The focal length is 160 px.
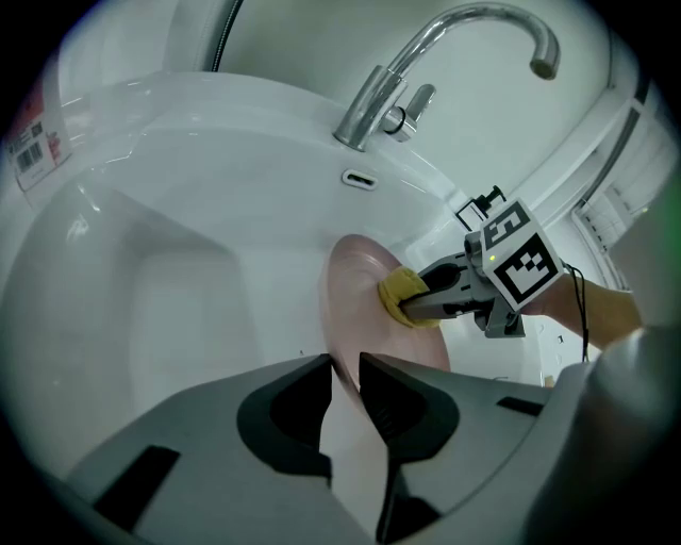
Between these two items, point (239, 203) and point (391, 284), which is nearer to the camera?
point (239, 203)

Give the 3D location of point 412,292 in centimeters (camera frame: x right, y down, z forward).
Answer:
(8.8, 2.3, 19.3)

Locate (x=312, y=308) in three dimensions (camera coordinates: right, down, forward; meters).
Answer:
(-0.038, 0.043, 0.198)

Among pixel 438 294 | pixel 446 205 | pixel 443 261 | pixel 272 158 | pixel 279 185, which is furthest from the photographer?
pixel 446 205

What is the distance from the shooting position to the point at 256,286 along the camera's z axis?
171 mm

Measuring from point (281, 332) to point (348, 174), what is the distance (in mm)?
197

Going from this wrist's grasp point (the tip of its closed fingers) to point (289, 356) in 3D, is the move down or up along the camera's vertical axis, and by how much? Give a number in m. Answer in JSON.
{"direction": "down", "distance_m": 0.037}

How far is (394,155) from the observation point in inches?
9.66

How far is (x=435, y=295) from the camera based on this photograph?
17.5 cm

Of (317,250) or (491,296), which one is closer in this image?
(491,296)

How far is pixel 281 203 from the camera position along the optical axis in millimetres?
164

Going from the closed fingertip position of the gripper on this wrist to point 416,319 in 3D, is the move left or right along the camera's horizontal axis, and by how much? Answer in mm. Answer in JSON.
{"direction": "right", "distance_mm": 88}

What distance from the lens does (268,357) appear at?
14.9cm

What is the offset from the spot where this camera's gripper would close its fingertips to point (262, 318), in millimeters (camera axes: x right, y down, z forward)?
(-96, -5, 51)

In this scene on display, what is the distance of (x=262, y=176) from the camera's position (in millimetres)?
133

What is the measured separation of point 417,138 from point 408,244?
218 millimetres

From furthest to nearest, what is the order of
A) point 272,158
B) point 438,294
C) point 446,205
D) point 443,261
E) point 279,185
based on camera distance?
point 446,205 > point 443,261 > point 438,294 > point 279,185 > point 272,158

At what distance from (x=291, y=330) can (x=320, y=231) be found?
0.133 m

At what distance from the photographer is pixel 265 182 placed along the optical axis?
0.139 metres

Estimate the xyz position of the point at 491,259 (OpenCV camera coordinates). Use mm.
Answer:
(130, -13, 111)

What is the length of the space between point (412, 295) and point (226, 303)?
0.216m

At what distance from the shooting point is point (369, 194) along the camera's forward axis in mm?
204

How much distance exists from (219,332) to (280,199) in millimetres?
153

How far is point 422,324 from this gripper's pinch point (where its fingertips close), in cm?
12.7

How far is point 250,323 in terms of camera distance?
0.153m

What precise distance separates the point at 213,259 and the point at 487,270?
27.6 cm

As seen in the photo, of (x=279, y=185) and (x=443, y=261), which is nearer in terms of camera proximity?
(x=279, y=185)
